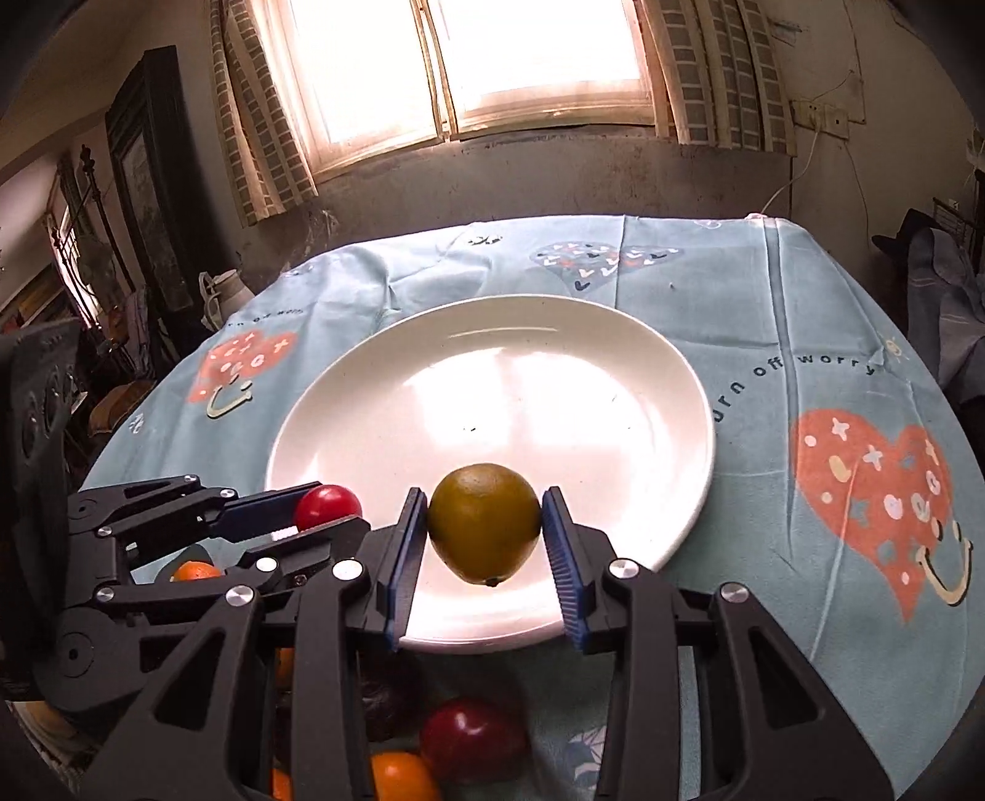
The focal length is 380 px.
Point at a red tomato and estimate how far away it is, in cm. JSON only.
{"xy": [330, 501], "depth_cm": 14.3}
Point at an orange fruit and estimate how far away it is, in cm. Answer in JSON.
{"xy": [189, 571], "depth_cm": 15.3}
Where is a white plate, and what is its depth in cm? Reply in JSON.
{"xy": [562, 390], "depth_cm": 24.0}
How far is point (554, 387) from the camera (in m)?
0.24
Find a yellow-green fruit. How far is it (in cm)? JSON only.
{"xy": [484, 512], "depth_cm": 10.9}
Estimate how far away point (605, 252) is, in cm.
36.2
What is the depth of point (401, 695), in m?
0.11
